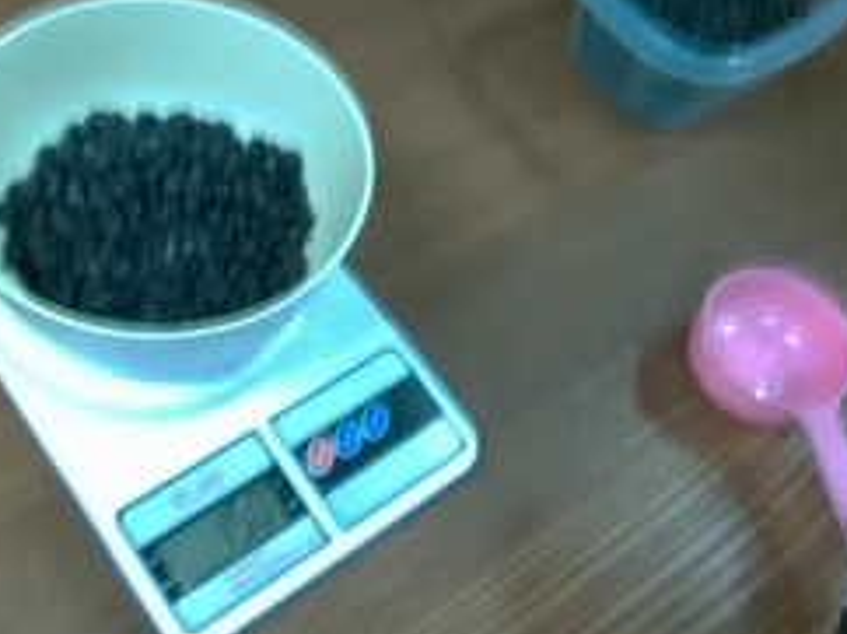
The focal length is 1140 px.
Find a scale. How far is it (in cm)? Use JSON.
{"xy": [239, 471], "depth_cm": 45.0}
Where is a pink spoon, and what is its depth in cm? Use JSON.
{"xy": [775, 355], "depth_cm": 50.5}
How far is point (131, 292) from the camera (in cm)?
45.1
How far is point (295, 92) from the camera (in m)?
0.481
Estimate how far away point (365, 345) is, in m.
0.488
